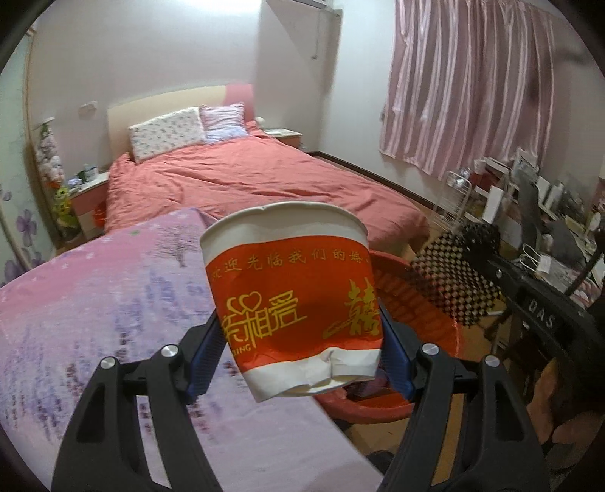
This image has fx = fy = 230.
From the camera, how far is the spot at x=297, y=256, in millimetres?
86 mm

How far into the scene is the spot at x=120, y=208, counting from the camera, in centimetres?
94.0 cm

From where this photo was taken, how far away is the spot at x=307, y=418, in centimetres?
17.5 cm

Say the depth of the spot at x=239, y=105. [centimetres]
193.7 cm

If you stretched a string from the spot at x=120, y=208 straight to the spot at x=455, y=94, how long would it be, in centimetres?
264.4 cm

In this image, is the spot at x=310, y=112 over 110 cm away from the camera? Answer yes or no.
Yes

